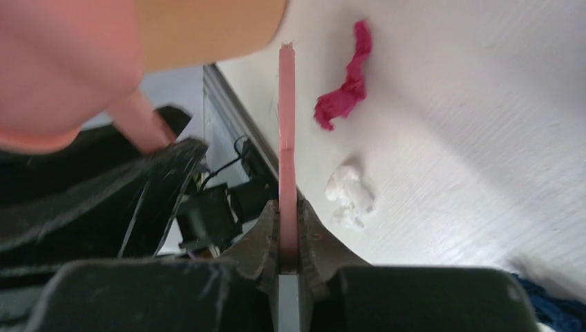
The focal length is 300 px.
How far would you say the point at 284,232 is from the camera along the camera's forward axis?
0.338 feet

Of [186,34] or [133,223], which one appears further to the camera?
[186,34]

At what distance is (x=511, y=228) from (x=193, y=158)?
20.0 cm

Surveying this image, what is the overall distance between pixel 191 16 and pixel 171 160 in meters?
0.171

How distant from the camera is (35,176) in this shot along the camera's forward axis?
0.153 metres

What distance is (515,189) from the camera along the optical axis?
17.8 cm

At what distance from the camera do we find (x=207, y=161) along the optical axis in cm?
77.4

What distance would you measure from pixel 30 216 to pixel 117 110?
0.202 ft

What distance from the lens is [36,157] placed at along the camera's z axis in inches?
6.00

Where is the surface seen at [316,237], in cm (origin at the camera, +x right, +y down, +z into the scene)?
(0.7, 2.1, 9.2)

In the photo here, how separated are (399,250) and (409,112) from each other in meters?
0.129

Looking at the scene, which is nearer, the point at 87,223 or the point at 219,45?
the point at 87,223

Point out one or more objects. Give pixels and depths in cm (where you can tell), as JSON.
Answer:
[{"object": "magenta scrap", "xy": [347, 84], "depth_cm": 25.8}, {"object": "dark blue scrap", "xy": [549, 307], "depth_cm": 16.7}, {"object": "white scrap", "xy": [351, 196], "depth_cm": 31.5}, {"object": "thin pink handle", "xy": [287, 124]}, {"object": "white table", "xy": [470, 138], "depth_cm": 19.2}]

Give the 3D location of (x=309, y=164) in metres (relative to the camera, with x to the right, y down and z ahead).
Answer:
(0.020, -0.004, 0.367)

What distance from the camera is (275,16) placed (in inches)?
12.75

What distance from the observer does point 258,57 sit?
39.8 centimetres

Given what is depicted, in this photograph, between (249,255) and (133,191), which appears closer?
(249,255)

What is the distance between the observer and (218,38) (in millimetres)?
306
